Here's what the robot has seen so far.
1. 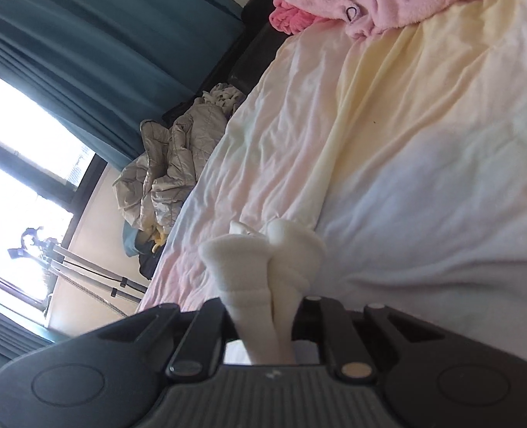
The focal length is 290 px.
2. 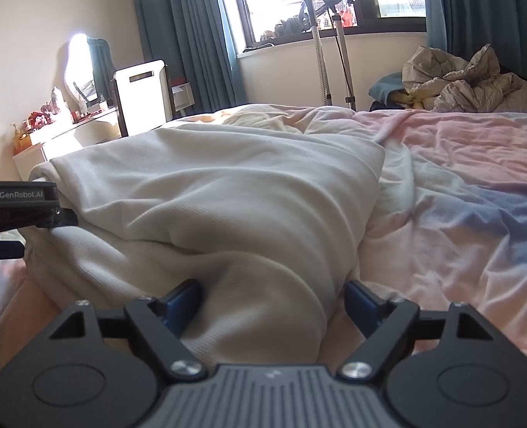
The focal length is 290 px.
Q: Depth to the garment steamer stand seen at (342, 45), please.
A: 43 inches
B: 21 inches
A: A
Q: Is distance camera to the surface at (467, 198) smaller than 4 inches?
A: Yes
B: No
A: B
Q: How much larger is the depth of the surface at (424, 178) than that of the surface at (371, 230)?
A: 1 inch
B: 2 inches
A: B
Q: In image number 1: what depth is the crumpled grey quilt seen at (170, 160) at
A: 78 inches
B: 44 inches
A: B
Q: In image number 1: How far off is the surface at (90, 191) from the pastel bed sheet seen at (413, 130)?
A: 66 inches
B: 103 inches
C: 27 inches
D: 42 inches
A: A
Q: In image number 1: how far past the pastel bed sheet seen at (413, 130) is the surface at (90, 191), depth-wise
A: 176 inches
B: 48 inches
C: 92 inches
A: B
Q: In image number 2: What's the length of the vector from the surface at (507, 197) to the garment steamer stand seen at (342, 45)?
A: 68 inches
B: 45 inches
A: B
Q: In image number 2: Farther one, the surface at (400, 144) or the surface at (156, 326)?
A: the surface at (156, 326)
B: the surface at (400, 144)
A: B
